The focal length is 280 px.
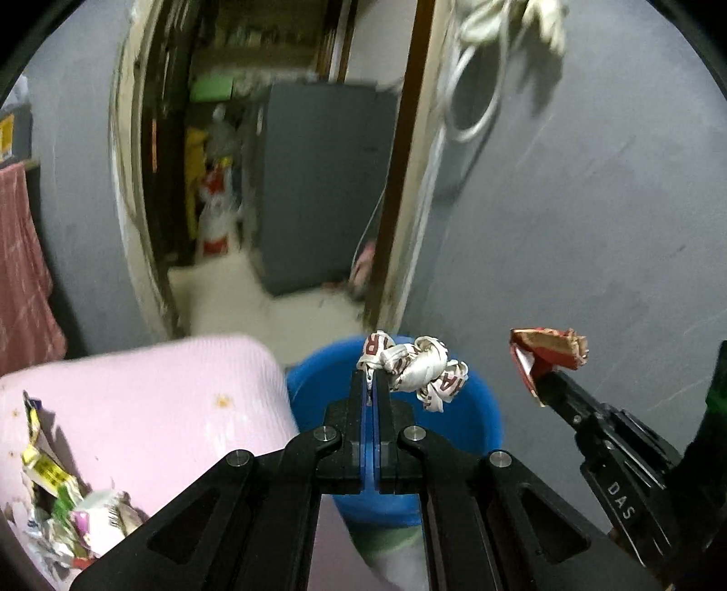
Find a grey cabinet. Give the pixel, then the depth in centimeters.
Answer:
(327, 182), 92.5 centimeters

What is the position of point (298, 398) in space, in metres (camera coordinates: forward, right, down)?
(0.337, -0.084, 0.117)

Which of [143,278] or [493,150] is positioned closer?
[143,278]

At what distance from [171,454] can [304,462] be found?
15.4 centimetres

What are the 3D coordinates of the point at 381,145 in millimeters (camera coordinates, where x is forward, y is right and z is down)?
(943, 65, -618)

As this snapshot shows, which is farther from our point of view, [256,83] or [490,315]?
[256,83]

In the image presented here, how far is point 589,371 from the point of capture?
454 mm

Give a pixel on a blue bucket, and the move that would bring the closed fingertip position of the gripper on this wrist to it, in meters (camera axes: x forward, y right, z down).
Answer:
(477, 422), offset (0.183, 0.144, 0.113)

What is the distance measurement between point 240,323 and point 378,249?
23.11 inches

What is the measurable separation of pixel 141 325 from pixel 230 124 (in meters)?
1.129

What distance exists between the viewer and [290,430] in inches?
7.48

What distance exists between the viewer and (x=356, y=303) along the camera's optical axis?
3.889 ft

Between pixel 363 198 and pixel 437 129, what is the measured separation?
48.4 cm

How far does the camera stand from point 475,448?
294 millimetres

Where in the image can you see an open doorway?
(273,159)

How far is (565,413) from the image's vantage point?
11.8 cm

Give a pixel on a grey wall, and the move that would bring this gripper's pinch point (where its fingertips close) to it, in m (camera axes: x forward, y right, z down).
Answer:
(590, 204), offset (0.265, 0.456, -0.240)

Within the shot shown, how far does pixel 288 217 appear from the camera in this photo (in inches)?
36.65

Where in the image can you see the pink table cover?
(158, 400)

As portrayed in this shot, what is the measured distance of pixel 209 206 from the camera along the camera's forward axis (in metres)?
1.201

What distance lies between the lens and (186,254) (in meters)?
1.218

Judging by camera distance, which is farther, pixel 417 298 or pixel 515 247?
pixel 417 298
